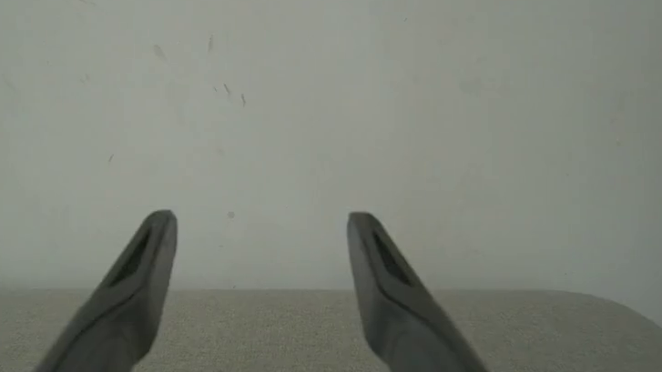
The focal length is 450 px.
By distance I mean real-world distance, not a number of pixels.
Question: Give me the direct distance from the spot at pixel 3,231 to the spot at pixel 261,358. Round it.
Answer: 0.46 m.

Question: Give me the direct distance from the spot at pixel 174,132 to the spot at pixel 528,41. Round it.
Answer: 0.41 m.

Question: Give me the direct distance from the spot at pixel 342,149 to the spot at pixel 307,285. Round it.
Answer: 0.20 m.

